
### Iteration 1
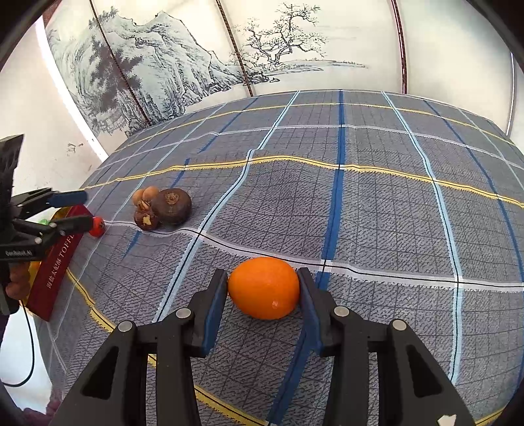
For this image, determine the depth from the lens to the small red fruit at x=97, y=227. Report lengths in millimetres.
228
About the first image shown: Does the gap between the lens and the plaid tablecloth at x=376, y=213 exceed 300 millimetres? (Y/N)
N
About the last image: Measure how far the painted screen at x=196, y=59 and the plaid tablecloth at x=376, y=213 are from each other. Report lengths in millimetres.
725

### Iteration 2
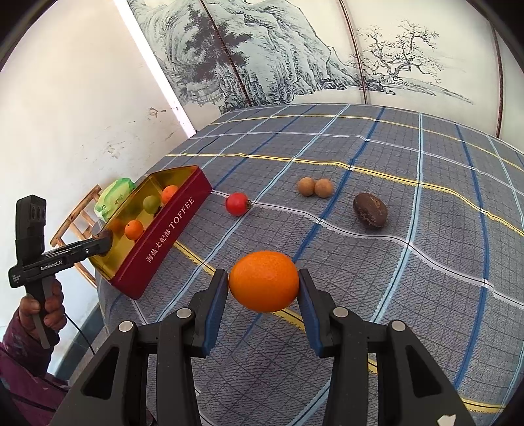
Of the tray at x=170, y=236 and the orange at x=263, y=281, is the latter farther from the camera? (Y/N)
N
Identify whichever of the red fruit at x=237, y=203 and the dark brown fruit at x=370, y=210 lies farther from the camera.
red fruit
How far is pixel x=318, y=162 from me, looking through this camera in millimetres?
303
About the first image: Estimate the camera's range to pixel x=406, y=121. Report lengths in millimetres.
229
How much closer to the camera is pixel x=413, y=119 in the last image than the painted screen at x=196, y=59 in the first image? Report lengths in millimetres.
171

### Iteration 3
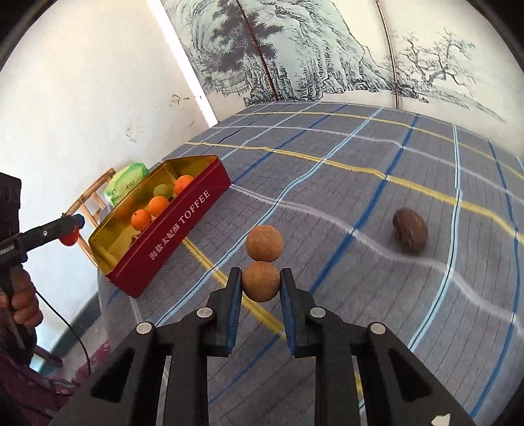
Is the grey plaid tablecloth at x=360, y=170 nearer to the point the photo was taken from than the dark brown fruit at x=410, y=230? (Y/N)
N
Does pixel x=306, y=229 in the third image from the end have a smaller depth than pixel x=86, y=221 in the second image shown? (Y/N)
Y
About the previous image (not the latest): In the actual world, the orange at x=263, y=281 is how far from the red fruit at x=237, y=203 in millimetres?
175
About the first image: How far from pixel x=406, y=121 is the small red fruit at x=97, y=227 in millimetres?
504
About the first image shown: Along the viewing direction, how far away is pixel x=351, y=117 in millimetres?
263
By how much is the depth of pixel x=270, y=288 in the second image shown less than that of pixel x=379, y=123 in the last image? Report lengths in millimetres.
240
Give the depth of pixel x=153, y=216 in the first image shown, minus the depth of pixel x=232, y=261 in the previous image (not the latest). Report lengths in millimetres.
-33
